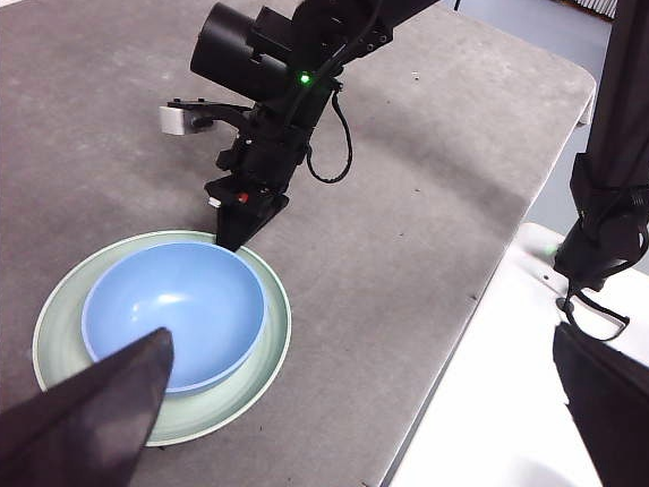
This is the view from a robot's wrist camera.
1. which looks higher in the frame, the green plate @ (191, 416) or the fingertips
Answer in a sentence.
The fingertips are higher in the frame.
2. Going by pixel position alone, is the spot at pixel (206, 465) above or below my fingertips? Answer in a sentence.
The spot at pixel (206, 465) appears below the fingertips in the camera image.
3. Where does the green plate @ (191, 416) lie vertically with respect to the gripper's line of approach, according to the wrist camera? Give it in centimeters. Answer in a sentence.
The vertical component of the green plate's offset from the gripper axis, in the wrist image, is 22.0 cm down.
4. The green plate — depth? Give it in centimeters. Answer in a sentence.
From the viewpoint of this photo, the green plate is 40.8 cm away.
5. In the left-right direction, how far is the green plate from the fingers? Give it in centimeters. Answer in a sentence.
For the fingers to line up with the green plate, the hand should shift 13.8 cm to the left.
